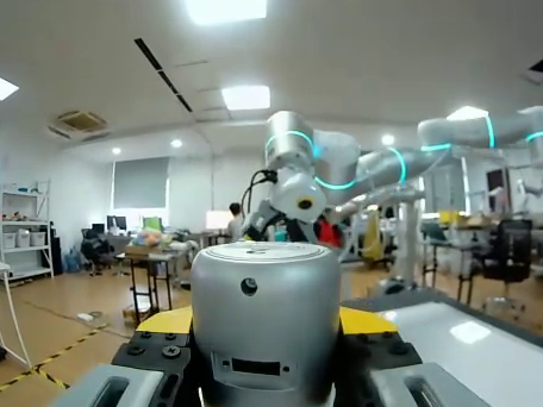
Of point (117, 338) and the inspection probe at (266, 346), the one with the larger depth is point (117, 338).
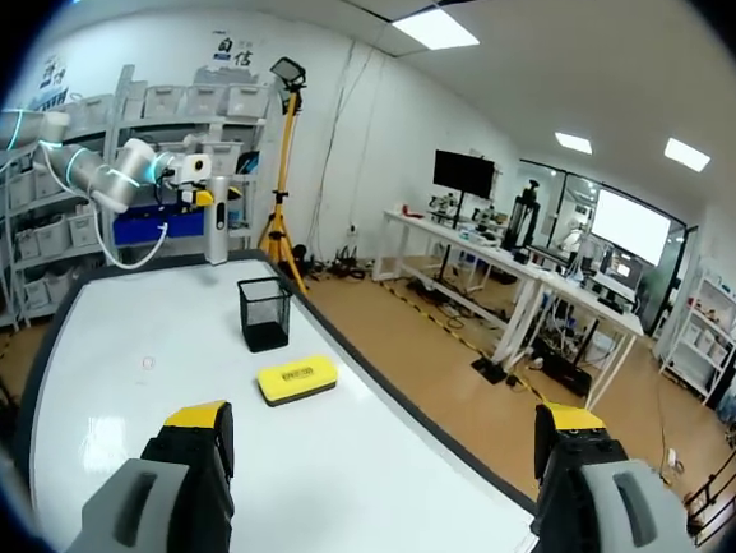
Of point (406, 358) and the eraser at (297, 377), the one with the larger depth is point (406, 358).
